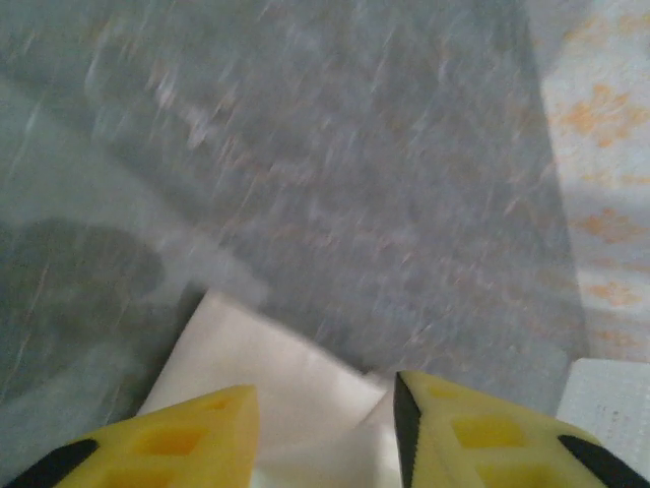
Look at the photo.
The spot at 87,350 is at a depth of 0.105 meters.
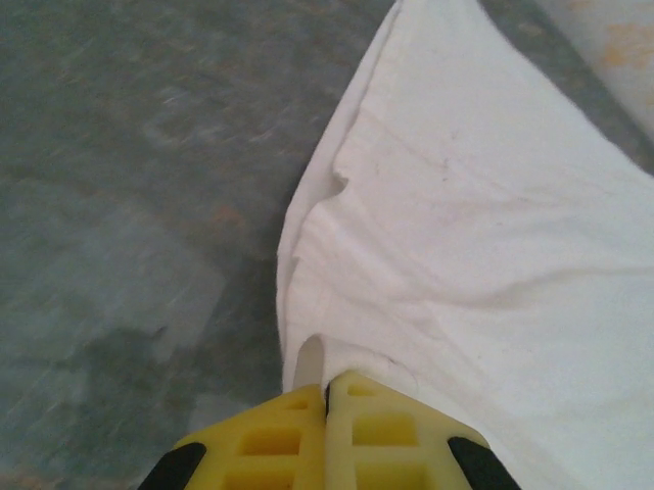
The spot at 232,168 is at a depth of 0.239 meters.
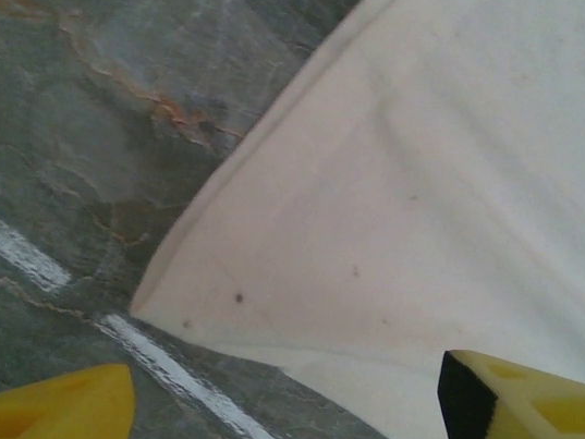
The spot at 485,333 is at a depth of 0.175 meters.
